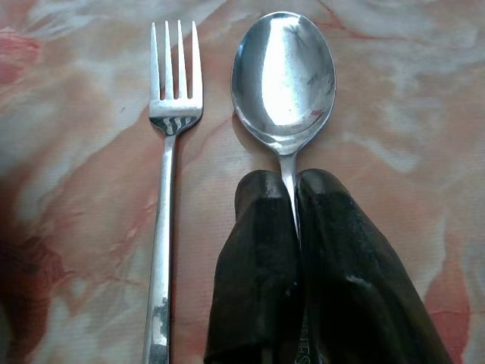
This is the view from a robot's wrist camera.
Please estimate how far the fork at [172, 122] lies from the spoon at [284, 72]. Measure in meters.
0.052
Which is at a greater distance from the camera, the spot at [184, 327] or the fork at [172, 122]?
fork at [172, 122]
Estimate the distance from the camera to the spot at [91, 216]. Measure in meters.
0.111
